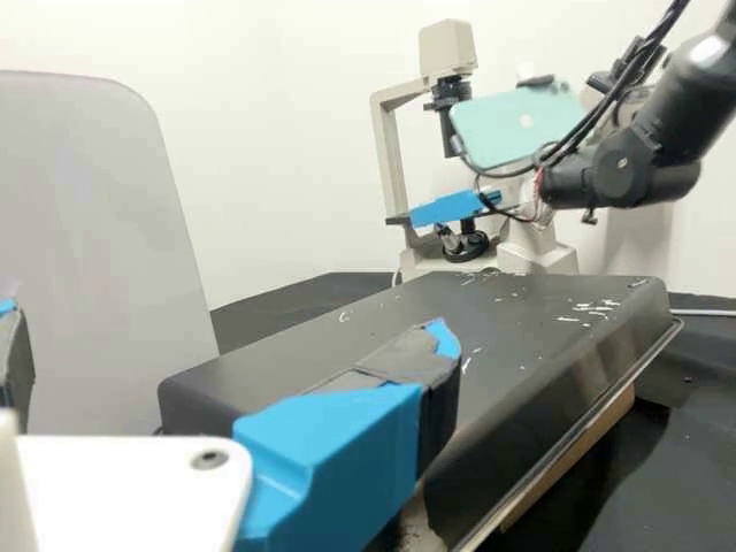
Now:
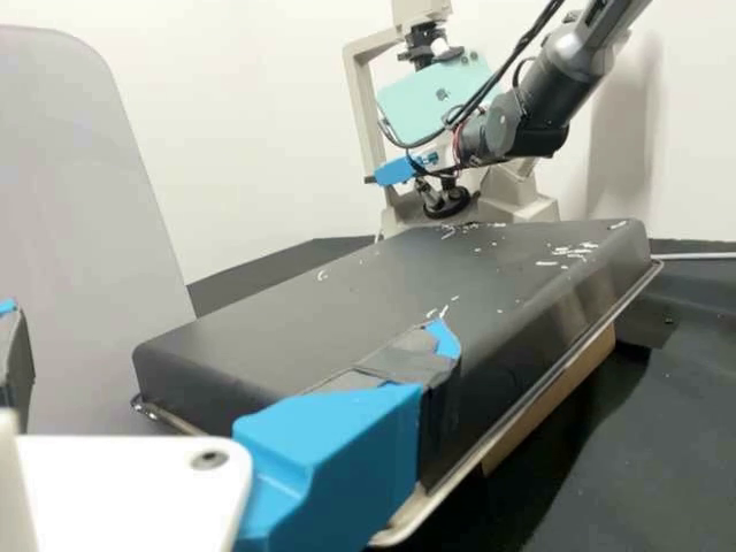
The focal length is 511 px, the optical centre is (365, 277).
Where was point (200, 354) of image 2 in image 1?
[224, 393]
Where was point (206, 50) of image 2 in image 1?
[237, 88]
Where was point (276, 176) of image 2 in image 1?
[297, 210]
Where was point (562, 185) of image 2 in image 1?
[582, 235]
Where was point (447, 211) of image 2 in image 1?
[466, 255]
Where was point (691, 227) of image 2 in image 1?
[711, 282]
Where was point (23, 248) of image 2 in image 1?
[63, 283]
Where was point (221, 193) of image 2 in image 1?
[243, 225]
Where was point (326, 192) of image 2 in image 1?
[345, 228]
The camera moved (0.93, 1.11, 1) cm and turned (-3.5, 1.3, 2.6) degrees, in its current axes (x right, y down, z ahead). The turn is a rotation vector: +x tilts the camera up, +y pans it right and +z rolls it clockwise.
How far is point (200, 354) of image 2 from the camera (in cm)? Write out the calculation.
Match in image 1: (224, 393)
Lens distortion: small
Corrected for the turn = (224, 393) rotated by (3.5, -1.3, -2.6) degrees = (218, 368)
Parallax in x = 218 - 200 = 18 px
Pixels from centre = 218 - 365 = -147 px
Depth = (focal length · move right - pixels from centre · move ahead) / parallax = (511 · 0.93 - (-147) · 1) / 18 = (475.23 - (-147)) / 18 = 622.23 / 18 = 34.6 cm
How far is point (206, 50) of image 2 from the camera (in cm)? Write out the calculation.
Match in image 1: (237, 88)
Lens distortion: small
Corrected for the turn = (237, 88) rotated by (3.5, -1.3, -2.6) degrees = (212, 57)
Parallax in y = 57 - 50 = 7 px, too small to triangulate
Depth by eye ≈ 117.8 cm
